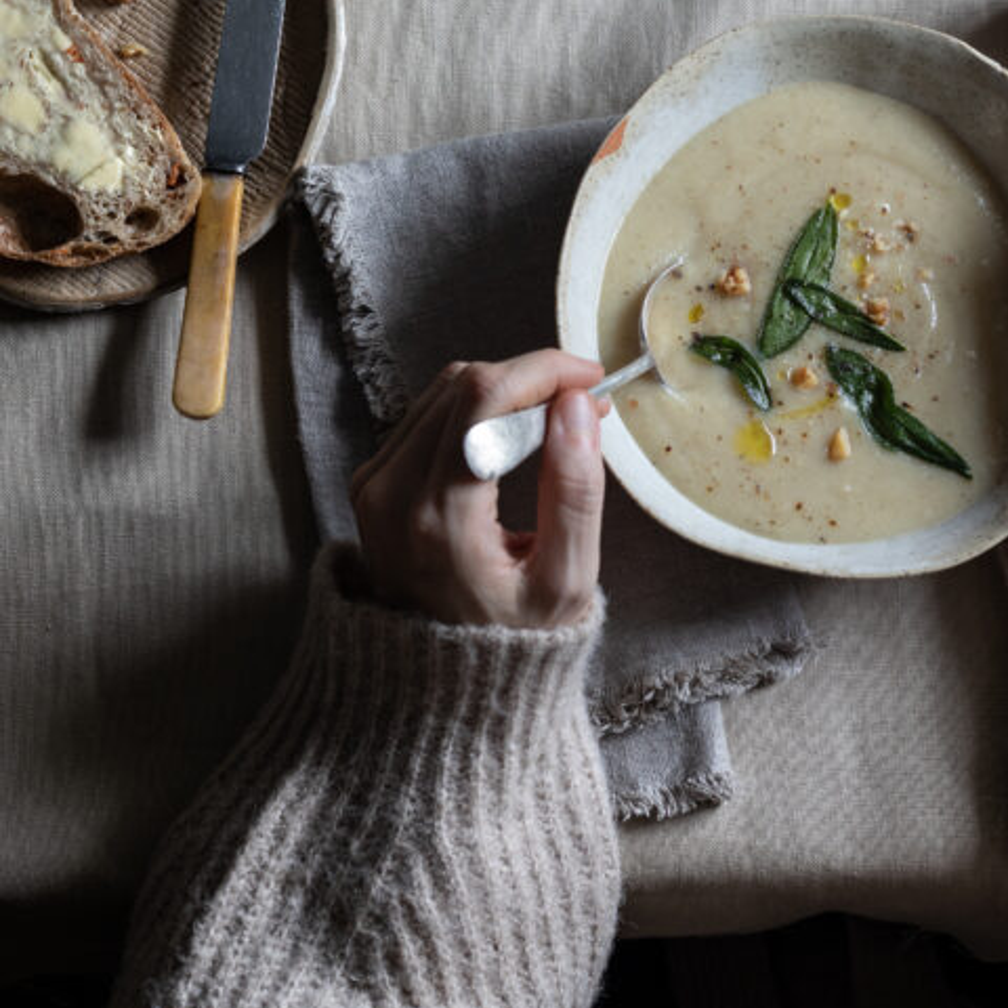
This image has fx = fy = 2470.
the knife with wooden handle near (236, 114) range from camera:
85 cm
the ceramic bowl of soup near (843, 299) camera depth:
84 cm
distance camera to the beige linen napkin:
86 cm
